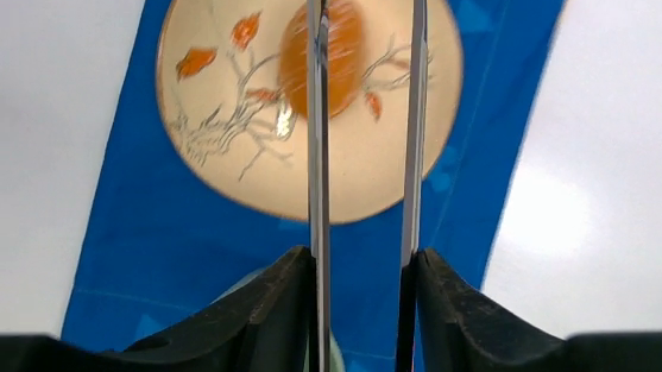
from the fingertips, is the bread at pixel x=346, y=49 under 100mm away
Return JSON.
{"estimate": false}
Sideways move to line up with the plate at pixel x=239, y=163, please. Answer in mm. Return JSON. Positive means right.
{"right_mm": -93}
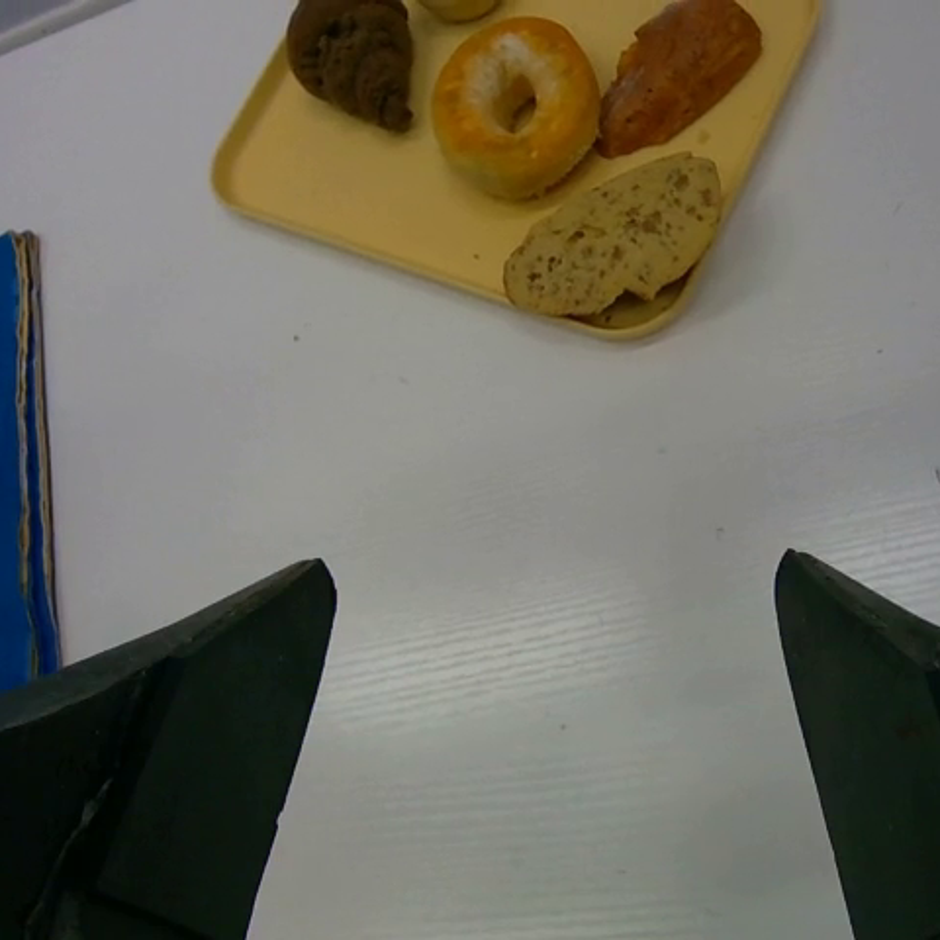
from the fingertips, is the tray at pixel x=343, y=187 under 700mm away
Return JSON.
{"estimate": true}
